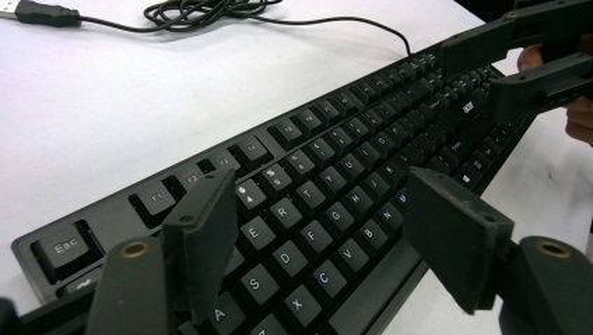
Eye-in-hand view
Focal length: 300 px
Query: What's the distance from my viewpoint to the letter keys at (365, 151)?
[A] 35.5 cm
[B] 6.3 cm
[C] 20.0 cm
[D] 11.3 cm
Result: C
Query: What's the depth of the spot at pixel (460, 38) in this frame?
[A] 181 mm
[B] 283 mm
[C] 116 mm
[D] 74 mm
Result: A
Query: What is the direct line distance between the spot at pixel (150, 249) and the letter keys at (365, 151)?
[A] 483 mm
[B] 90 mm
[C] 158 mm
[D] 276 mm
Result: C
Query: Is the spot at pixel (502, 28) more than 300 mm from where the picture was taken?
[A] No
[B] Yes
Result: A
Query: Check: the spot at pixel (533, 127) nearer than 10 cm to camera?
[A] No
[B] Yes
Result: A
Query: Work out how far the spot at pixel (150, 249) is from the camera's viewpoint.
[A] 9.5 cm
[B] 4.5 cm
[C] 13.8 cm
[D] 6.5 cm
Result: D
